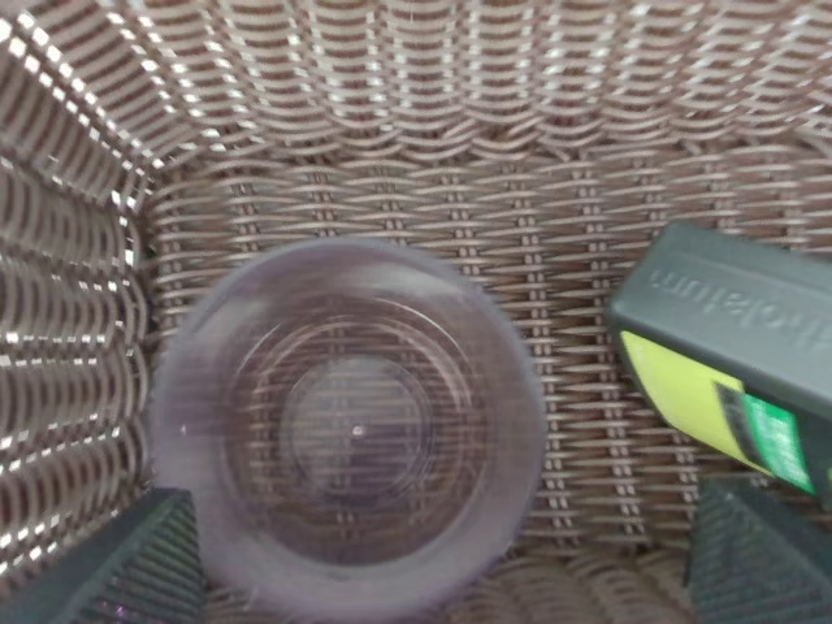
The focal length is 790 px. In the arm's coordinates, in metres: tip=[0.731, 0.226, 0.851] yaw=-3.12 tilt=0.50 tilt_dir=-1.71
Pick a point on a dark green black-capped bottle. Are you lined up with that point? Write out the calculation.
Dark green black-capped bottle: at (722, 359)
Going straight down, the gripper lands at: (400, 451)
Offset right in the picture ~ 0.074 m
Offset up in the picture ~ 0.026 m
Picture right, in the arm's axes = (cos(yaw), sin(yaw)) = (cos(-3.12), sin(-3.12)) = (-1.000, -0.022)
Picture up, in the arm's axes = (-sin(yaw), cos(yaw)) = (0.022, -1.000)
Move = offset right * picture right + offset up * picture up = 0.074 * (-1.000, -0.022) + 0.026 * (0.022, -1.000) = (-0.073, -0.028) m
Goal = tip + move = (0.731, 0.226) + (-0.073, -0.028) = (0.658, 0.198) m
Distance to move = sqrt((-0.073)**2 + (-0.028)**2) = 0.078 m
Lined up (within 0.02 m)? 0.078 >= 0.02, so no
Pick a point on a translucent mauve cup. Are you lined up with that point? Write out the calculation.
Translucent mauve cup: at (345, 424)
Going straight down, the gripper lands at: (400, 451)
Offset right in the picture ~ -0.016 m
Offset up in the picture ~ 0.008 m
Picture right, in the arm's axes = (cos(yaw), sin(yaw)) = (cos(-3.12), sin(-3.12)) = (-1.000, -0.022)
Picture up, in the arm's axes = (-sin(yaw), cos(yaw)) = (0.022, -1.000)
Move = offset right * picture right + offset up * picture up = -0.016 * (-1.000, -0.022) + 0.008 * (0.022, -1.000) = (0.016, -0.008) m
Goal = tip + move = (0.731, 0.226) + (0.016, -0.008) = (0.747, 0.218) m
Distance to move = sqrt(0.016**2 + (-0.008)**2) = 0.018 m
Lined up (within 0.02 m)? 0.018 < 0.02, so yes
